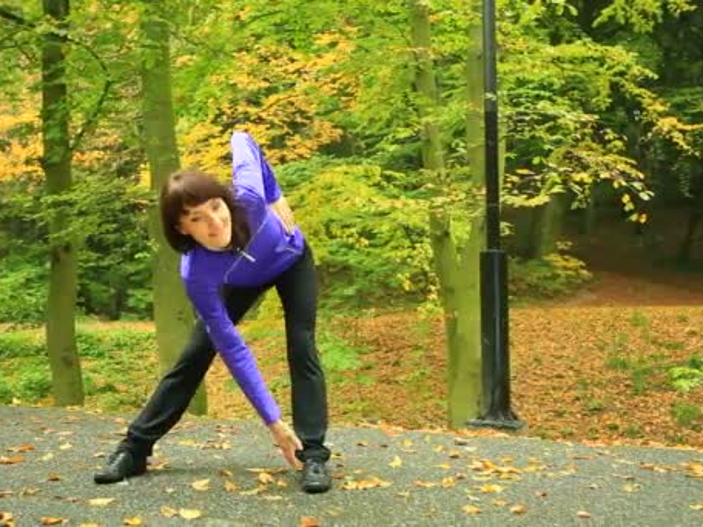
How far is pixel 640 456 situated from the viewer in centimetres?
563

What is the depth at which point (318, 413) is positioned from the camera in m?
4.22

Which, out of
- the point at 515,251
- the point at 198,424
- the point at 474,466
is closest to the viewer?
the point at 474,466

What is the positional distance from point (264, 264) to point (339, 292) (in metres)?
10.3

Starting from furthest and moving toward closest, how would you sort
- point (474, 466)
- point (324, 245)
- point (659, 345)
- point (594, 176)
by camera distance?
point (659, 345), point (324, 245), point (594, 176), point (474, 466)

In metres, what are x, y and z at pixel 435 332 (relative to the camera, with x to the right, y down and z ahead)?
(1.61, 1.32, 17.20)

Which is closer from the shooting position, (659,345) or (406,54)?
(406,54)

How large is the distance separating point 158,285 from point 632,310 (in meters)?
10.2

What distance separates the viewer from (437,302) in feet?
40.4

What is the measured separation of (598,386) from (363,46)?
6389 mm

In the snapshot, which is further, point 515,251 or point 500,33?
point 515,251

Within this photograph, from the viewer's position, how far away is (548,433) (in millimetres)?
11851

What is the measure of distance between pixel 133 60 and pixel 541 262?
1348cm

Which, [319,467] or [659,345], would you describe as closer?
[319,467]

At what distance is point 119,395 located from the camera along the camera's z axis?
1587 cm

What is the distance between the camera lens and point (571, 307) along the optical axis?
63.5 ft

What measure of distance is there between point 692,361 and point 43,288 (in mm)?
10828

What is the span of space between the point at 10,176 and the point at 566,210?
15.6 metres

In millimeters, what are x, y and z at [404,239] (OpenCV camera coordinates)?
(674, -303, 11331)

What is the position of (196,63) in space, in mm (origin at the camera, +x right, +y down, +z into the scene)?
(-1754, -2260, 10057)

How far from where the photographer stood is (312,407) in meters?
4.21

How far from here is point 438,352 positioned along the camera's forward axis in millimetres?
16415

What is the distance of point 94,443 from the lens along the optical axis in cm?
560
